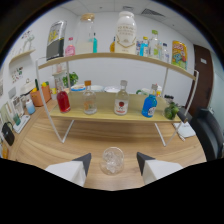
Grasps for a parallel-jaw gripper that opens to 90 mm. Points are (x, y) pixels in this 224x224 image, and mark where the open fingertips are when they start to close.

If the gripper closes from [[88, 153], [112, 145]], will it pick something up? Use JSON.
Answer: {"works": false, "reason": "misses"}

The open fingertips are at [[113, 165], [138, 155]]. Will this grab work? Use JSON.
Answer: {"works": false, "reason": "finger_hits_object"}

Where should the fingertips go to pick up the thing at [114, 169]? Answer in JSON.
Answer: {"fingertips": [[98, 160], [126, 163]]}

